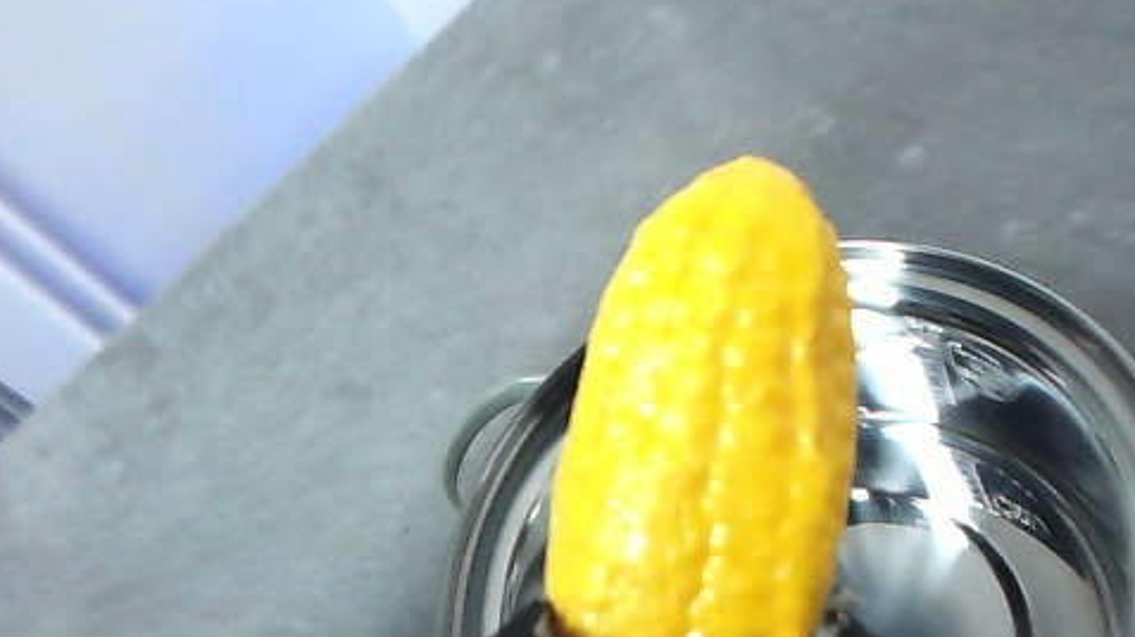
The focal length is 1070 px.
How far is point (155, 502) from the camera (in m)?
0.642
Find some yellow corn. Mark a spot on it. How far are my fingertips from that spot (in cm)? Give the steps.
Where the fingertips would meet: at (693, 626), depth ≈ 13.4 cm
Yellow corn: at (710, 445), depth ≈ 11.5 cm
Forward = object depth - fingertip depth = 11.5 - 13.4 = -1.9 cm
Right of the fingertips ≈ 0.2 cm
Down from the fingertips ≈ -2.3 cm
Straight-line distance = √(forward² + right² + down²) = √((-1.9)² + 0.2² + (-2.3)²) = 3.0 cm
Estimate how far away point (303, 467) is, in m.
0.615
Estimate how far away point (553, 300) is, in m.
0.621
